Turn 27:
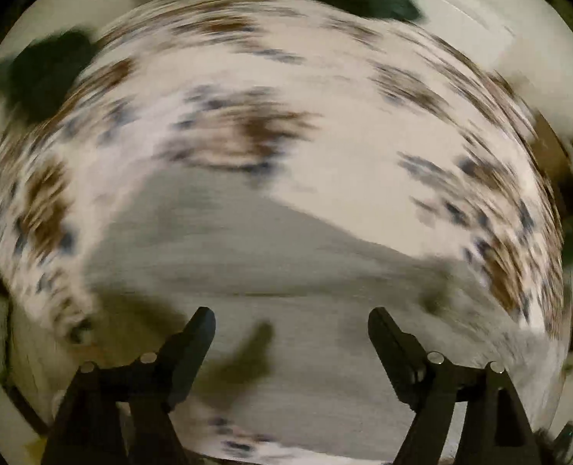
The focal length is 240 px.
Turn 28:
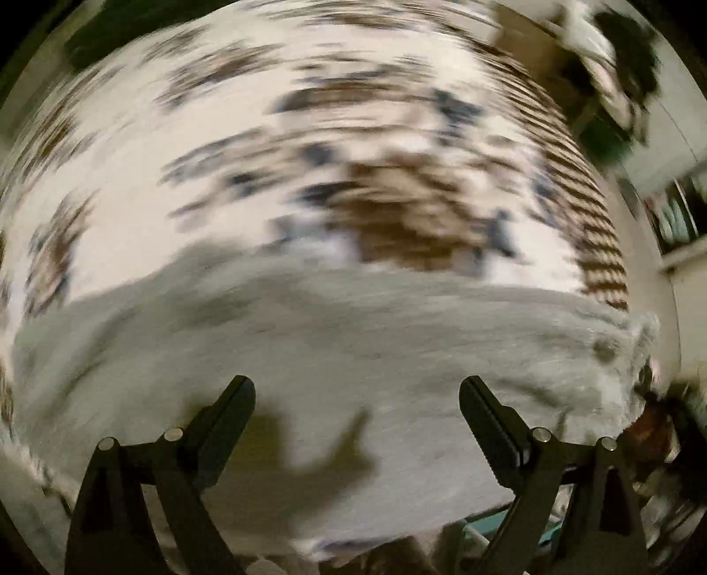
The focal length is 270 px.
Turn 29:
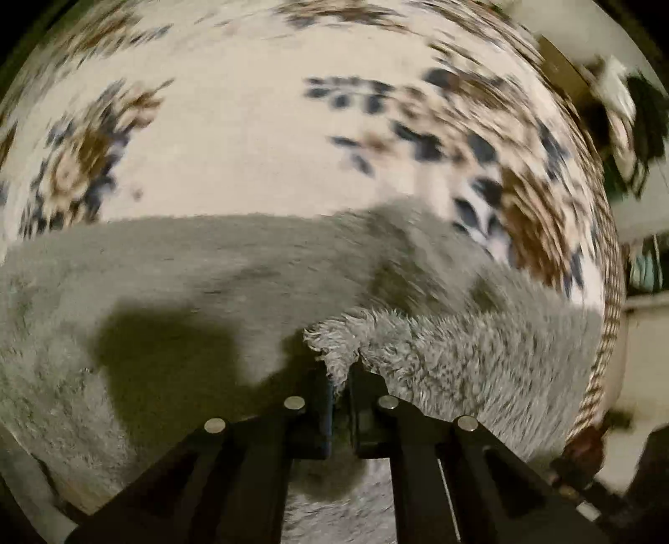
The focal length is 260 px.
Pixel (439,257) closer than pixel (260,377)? no
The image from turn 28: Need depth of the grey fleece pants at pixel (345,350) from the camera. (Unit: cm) In camera coordinates, the grey fleece pants at pixel (345,350) has a depth of 20.1 centimetres.
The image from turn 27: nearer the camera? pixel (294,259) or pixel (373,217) The nearer to the camera, of pixel (294,259) and pixel (373,217), is pixel (294,259).
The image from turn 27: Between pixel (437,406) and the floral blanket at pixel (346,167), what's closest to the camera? Of pixel (437,406) and the floral blanket at pixel (346,167), the lower depth value goes to pixel (437,406).
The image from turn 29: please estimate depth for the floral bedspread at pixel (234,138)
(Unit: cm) Seen from the camera, the floral bedspread at pixel (234,138) lies at a depth of 14.6 centimetres.
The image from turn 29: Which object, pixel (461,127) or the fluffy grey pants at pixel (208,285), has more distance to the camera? Ranking pixel (461,127) and the fluffy grey pants at pixel (208,285) by depth, the farther comes out as pixel (461,127).
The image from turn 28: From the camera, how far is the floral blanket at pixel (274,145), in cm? The camera is separated from the floral blanket at pixel (274,145) by 23.8 centimetres.
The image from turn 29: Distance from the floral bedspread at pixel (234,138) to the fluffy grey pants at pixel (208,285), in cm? The 3D distance between the fluffy grey pants at pixel (208,285) and the floral bedspread at pixel (234,138) comes to 10.2 centimetres.
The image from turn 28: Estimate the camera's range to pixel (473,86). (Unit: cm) Pixel (473,86) is at a depth of 31.1 centimetres.
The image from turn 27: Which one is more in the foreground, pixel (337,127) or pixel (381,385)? Of pixel (337,127) and pixel (381,385), the shallower in depth is pixel (381,385).
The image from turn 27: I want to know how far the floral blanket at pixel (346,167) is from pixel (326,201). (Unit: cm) The real-world distance between the floral blanket at pixel (346,167) and pixel (326,201) is approximately 5.6 centimetres.
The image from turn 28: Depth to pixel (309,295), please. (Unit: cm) The range from the camera to pixel (309,295) is 20.3 centimetres.
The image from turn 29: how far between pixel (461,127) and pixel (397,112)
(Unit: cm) Measured point to point, pixel (461,127) and pixel (397,112) are 7.2 centimetres apart.
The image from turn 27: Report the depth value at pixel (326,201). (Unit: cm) Pixel (326,201) sits 24.7 centimetres from the camera.
